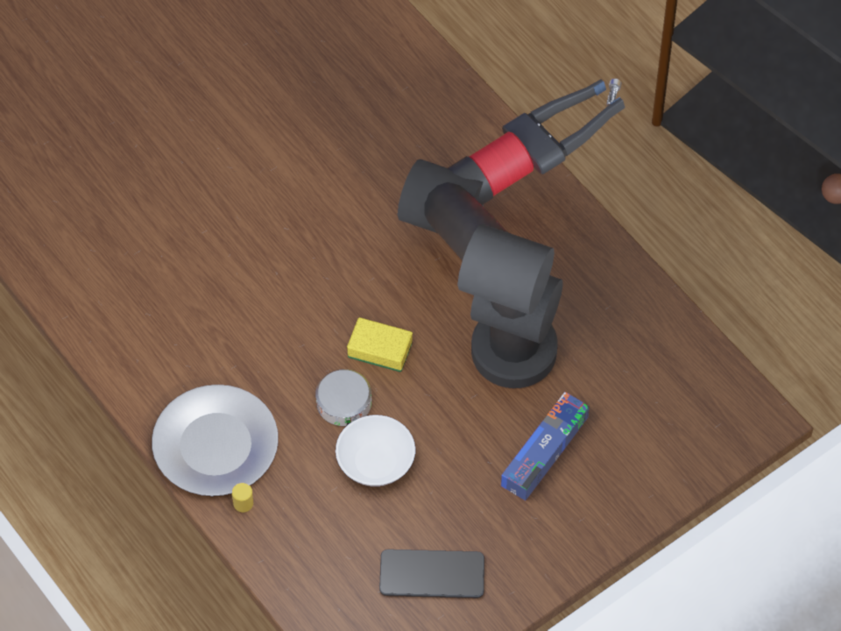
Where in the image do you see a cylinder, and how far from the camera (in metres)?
[243, 497], 4.051 metres

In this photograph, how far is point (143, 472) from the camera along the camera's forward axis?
4893mm

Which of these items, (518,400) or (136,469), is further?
(136,469)

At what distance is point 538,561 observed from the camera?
4.039 metres

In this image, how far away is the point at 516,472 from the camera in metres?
4.075

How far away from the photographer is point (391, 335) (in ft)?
13.790

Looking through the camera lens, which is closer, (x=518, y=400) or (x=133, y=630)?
(x=518, y=400)

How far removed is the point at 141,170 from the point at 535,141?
0.651 meters

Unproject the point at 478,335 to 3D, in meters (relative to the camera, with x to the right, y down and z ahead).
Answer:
(0.090, 0.030, 4.201)

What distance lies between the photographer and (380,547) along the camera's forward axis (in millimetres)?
4052

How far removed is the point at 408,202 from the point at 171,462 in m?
0.543

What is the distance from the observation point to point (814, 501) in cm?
372.2

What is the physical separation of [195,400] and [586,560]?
64.8 centimetres

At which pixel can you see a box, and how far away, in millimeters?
(545, 446), 4098 millimeters

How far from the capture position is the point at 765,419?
13.658 ft

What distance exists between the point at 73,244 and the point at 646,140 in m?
1.381

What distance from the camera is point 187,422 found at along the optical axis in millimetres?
4157

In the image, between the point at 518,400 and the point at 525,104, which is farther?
the point at 525,104

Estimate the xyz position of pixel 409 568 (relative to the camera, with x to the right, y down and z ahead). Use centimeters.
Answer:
(-1.6, 37.4, 402.5)
